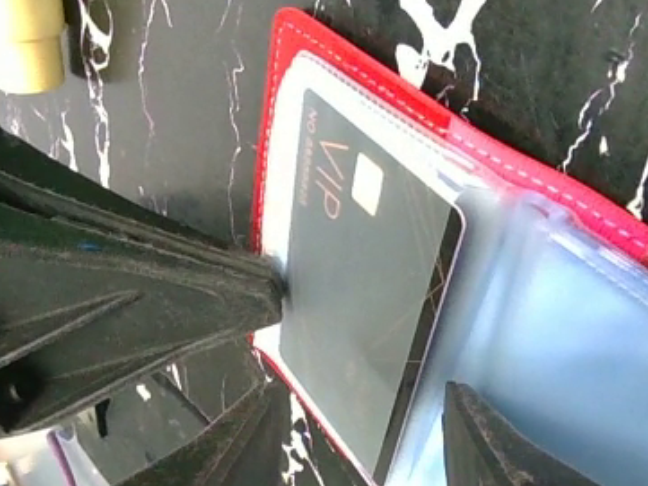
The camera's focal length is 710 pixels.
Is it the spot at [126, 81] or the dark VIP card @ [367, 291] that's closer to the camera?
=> dark VIP card @ [367, 291]
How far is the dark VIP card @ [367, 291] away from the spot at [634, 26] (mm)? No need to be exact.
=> 78
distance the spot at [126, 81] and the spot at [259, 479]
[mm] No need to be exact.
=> 173
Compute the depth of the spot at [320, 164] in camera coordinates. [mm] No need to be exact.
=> 163
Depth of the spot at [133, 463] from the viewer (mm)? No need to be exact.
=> 370
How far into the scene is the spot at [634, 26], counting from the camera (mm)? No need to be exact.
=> 107
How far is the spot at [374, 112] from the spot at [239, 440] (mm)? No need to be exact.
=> 72
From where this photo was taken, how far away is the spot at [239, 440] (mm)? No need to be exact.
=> 107
